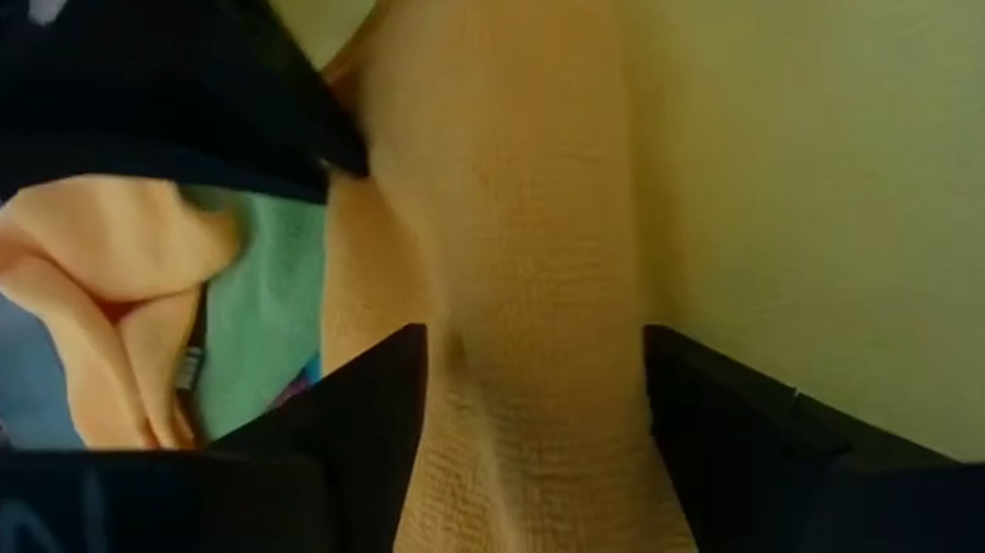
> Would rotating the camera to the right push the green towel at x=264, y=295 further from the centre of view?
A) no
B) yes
B)
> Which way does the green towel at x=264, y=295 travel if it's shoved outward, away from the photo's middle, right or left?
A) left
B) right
A)
